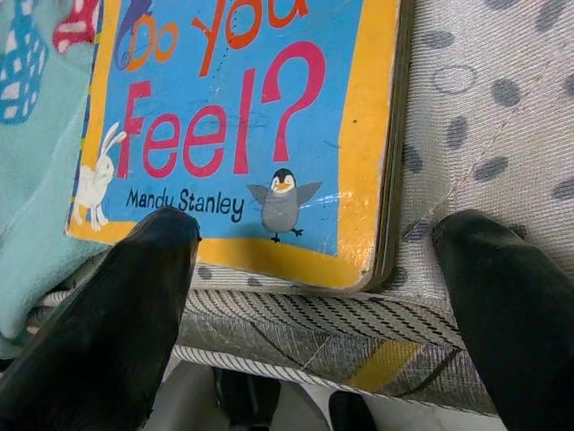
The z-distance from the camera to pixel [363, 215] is 9.4 centimeters.
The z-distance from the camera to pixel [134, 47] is 16.0 centimeters.
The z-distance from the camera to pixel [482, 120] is 9.5 centimeters.
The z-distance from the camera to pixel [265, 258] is 11.2 centimeters.
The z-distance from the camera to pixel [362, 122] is 9.7 centimeters.
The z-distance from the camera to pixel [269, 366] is 14.0 centimeters.
